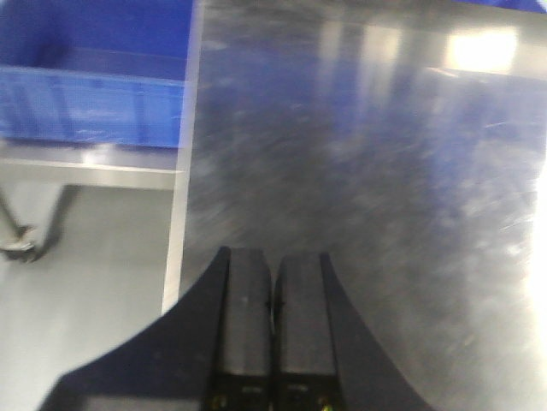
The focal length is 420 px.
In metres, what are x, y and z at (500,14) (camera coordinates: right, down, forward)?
(0.293, -0.217, 0.530)

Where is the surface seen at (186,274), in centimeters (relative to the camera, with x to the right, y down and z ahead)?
(-4.1, 4.5, 22.2)

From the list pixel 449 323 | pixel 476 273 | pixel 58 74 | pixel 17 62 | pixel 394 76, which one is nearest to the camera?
pixel 449 323

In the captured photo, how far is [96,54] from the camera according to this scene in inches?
39.62

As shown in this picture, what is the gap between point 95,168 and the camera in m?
0.777

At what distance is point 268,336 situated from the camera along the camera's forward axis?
0.086m

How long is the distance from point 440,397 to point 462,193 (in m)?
0.152

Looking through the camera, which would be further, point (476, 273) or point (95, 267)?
point (95, 267)

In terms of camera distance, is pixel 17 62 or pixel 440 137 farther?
pixel 17 62

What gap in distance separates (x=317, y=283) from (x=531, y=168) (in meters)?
0.316

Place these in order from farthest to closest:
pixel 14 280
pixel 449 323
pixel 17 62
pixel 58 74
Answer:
pixel 14 280 → pixel 17 62 → pixel 58 74 → pixel 449 323

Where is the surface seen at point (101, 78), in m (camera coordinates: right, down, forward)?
(-0.269, -0.179, 0.695)

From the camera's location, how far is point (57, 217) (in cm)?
118.3

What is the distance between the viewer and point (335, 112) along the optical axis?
1.127 feet

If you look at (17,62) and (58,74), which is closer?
(58,74)

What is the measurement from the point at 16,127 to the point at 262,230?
716mm

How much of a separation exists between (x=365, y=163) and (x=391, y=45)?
0.600 ft

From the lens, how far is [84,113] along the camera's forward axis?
0.767 metres

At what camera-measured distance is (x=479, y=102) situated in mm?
392

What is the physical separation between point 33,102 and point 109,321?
0.543 m

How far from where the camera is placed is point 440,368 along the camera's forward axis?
21.6cm

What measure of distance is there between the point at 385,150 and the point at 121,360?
0.286 m

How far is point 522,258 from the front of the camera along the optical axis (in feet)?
0.913
